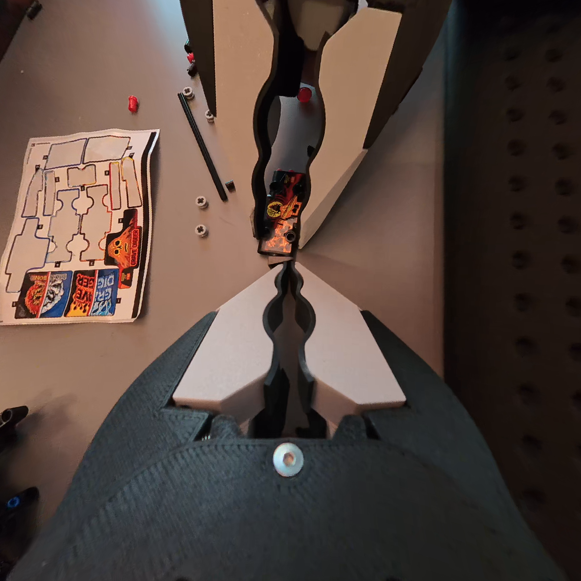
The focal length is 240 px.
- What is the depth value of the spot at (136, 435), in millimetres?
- 57 mm
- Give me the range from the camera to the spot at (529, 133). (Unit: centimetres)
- 13.6 cm
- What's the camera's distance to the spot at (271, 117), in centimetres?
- 13.9 cm
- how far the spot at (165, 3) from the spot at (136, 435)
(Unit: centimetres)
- 31.8 cm
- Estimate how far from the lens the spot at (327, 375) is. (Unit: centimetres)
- 7.0 cm
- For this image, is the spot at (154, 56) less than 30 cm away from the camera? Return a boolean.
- true
